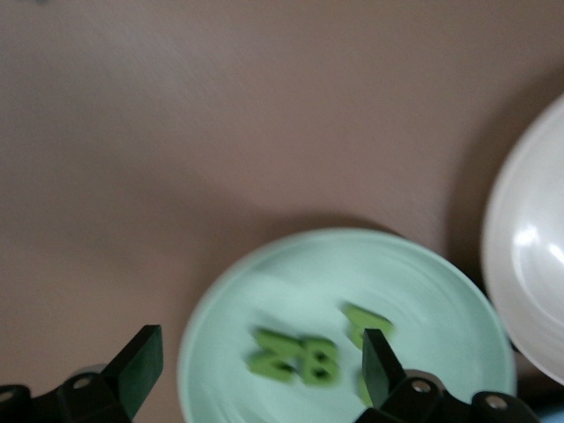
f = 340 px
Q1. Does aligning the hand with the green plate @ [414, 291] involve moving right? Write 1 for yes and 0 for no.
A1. 1

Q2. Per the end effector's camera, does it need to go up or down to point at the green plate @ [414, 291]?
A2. up

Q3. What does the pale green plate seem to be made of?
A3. It seems to be made of plastic.

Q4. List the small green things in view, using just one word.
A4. Letters

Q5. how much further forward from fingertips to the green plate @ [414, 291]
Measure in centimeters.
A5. 4.7 centimeters

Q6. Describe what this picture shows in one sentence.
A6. A pale green plate with green letter shapes on it sits on a brownish surface beside a shiny white dish, with black gripper fingers at the bottom of the view.

